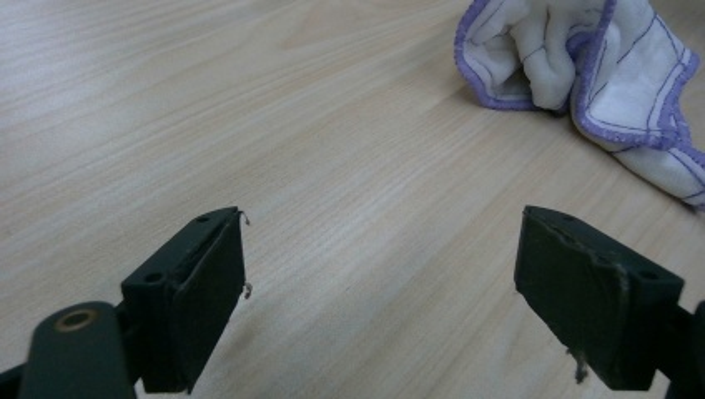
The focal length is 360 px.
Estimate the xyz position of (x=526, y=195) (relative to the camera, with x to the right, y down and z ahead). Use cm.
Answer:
(7.9, -0.2, 16.4)

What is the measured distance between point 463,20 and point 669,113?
0.13 metres

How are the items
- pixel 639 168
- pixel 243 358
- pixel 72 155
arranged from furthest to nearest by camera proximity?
pixel 639 168 → pixel 72 155 → pixel 243 358

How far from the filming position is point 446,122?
183mm

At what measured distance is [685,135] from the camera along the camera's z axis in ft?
0.65

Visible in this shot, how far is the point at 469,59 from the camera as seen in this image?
175 millimetres

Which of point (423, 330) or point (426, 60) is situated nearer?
point (423, 330)

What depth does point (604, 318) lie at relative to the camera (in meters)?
0.07

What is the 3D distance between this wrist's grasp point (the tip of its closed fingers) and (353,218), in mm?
29

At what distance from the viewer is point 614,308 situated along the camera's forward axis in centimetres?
6.2

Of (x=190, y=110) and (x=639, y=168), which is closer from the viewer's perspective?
(x=190, y=110)

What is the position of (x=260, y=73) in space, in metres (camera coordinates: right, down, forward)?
(-0.046, -0.063, 0.179)

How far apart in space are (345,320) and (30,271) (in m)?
0.10

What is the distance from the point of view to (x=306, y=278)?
0.12 meters

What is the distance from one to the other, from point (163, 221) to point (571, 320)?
0.409 feet

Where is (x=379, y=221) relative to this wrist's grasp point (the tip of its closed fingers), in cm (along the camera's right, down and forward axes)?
(0.1, 0.1, 2.9)

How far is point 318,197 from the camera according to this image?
0.14 meters

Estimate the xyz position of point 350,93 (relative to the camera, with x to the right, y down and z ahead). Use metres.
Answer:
(-0.001, -0.053, 0.182)

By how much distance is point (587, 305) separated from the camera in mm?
69

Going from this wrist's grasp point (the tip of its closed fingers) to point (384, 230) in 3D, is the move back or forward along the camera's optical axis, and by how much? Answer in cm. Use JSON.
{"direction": "forward", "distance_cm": 2.7}

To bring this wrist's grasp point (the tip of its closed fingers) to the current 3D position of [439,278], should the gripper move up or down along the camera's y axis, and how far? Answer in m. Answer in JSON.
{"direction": "down", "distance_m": 0.021}

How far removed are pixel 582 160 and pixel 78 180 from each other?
0.736 ft

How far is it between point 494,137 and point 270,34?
13.3 cm

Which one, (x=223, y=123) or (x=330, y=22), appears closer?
(x=223, y=123)

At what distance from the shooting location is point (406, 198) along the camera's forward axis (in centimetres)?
15.1

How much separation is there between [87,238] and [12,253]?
0.78 inches

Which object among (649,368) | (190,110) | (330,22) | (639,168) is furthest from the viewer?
(330,22)
